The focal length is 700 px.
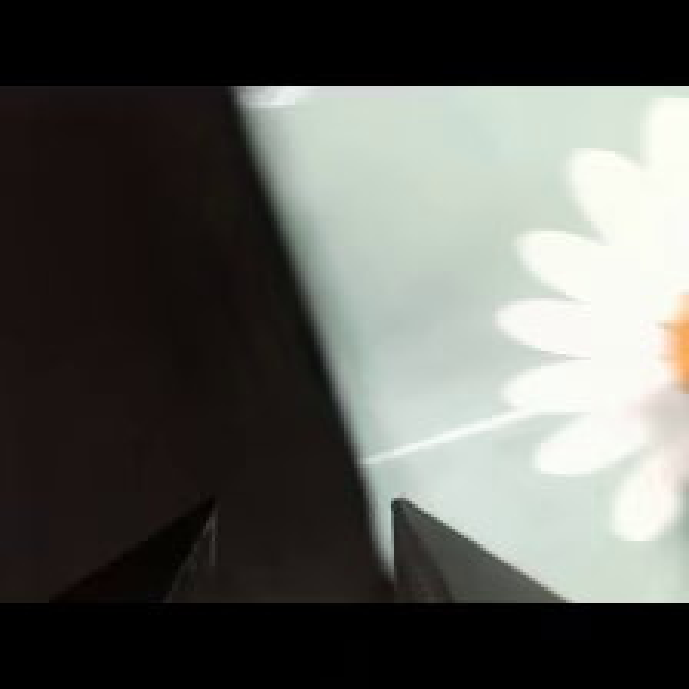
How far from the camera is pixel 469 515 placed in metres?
0.231

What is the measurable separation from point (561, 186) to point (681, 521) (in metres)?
0.100

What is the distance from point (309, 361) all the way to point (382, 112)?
3.27 inches

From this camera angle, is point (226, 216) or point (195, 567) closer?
point (195, 567)

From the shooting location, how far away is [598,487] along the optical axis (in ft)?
0.683

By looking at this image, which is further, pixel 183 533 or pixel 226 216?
pixel 226 216

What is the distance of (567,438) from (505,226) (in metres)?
0.065

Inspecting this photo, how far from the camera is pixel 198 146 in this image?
0.772 feet

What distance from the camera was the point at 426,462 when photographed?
233mm

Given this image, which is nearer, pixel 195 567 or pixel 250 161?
pixel 195 567

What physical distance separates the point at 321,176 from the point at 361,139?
0.017 m

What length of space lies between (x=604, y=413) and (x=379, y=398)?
6.8 cm

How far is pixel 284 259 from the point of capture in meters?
0.234

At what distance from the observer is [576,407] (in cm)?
20.4

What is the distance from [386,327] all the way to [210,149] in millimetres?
83

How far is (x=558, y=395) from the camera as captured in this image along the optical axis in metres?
0.205

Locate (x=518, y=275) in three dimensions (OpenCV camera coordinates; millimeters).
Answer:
(62, -31, 200)

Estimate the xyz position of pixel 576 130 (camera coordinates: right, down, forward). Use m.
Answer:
(0.071, -0.065, 0.182)

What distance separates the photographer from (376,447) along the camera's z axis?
240 mm

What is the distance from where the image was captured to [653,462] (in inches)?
7.82

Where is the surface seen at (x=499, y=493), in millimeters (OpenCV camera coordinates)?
(64, 35, 224)
